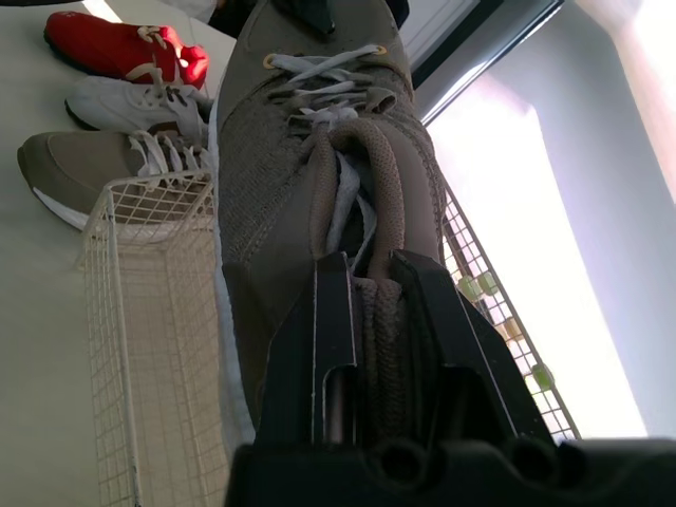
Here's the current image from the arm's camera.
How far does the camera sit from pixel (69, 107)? ~40.9cm
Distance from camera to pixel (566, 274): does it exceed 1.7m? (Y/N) N
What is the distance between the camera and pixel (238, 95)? ~18.2cm
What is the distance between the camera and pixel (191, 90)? ~45.8cm
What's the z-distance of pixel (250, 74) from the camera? ~18.6cm
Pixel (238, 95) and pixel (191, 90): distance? ~31.9cm
